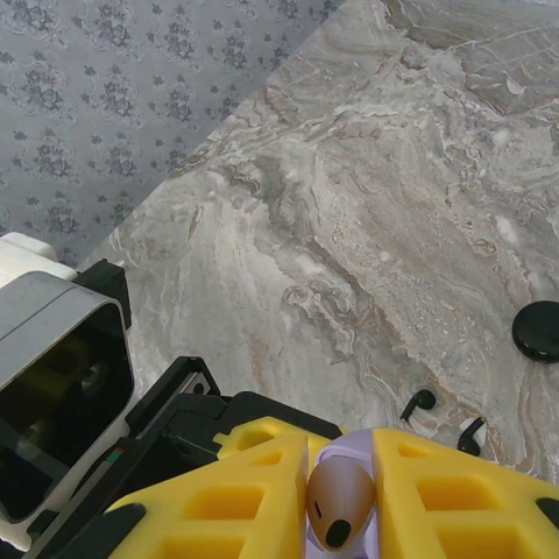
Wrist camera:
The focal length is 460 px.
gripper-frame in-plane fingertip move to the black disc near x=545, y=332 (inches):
6 to the right, 4 down
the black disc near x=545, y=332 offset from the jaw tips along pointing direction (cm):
22
